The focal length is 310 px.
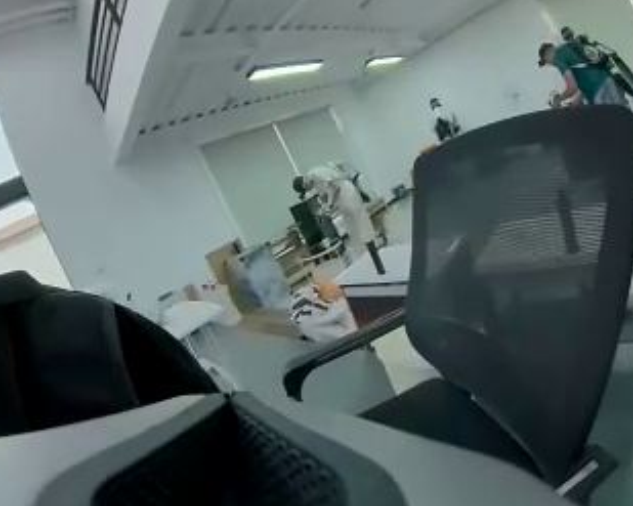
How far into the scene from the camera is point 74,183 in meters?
3.109

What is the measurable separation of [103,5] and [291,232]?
4.082 m

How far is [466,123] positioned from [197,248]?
15.509ft

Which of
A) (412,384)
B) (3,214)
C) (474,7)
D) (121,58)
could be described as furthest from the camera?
(474,7)

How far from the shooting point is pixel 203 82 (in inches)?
128.72

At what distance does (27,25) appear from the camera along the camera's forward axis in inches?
94.66

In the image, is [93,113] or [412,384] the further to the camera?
[93,113]

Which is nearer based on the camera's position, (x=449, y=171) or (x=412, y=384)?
(x=449, y=171)

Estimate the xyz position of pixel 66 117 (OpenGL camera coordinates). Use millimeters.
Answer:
(-3170, 1823, -3000)

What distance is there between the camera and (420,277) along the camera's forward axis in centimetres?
68.7

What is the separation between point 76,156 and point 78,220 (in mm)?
864

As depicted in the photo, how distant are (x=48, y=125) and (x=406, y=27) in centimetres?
556.5

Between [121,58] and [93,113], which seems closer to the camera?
[121,58]

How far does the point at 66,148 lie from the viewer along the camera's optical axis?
3.024 m

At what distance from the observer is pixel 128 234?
353.2 cm

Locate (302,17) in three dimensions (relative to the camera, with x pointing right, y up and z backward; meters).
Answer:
(-0.027, 2.505, -2.883)

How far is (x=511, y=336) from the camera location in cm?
45.7

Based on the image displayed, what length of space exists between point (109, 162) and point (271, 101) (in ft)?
9.821

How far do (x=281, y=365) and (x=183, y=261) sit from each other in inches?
99.88

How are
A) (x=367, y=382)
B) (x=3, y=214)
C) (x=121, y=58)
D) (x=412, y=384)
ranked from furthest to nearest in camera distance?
(x=3, y=214)
(x=121, y=58)
(x=367, y=382)
(x=412, y=384)

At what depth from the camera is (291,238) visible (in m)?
5.130

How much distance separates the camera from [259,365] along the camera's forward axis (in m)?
2.250

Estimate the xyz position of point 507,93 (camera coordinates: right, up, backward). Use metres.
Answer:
(3.009, 2.344, -4.337)
